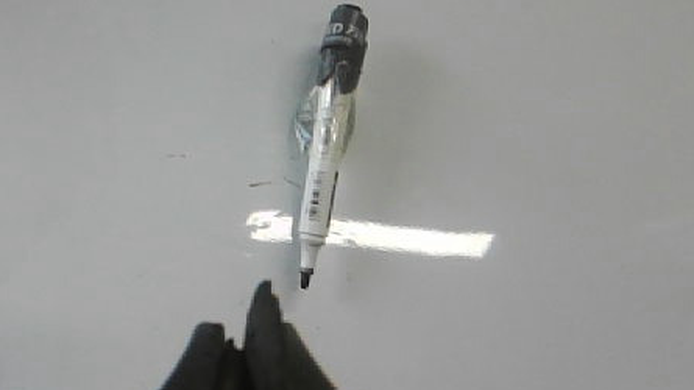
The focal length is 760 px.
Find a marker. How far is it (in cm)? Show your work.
Pixel: (345, 41)
Edge pixels: (302, 286), (347, 5)
Apparent size = √((347 - 302)² + (286 - 5)²) = 285 px
True size ≈ 13.7 cm
Distance = focal length × true size / apparent size = 760 × 13.7 / 285 = 36.5 cm
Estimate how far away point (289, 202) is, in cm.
38.9
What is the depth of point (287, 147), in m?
0.39
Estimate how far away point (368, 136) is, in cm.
39.6
